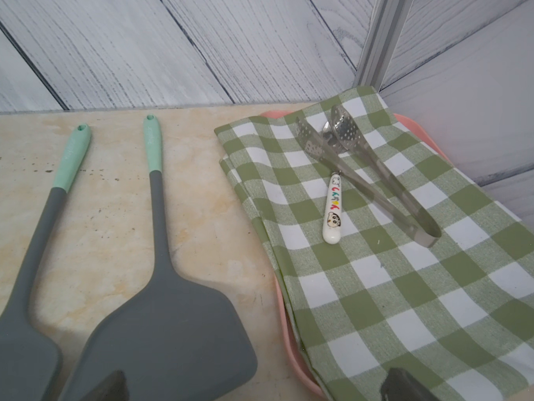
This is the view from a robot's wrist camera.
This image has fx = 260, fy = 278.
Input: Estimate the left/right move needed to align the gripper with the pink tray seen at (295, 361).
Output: right by 0.8 in
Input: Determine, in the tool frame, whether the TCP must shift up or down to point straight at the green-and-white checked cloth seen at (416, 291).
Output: down
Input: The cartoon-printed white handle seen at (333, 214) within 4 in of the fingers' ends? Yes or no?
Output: no
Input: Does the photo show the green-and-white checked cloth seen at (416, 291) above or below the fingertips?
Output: above
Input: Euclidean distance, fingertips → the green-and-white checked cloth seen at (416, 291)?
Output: 6.0 in
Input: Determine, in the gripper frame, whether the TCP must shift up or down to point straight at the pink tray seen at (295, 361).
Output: down
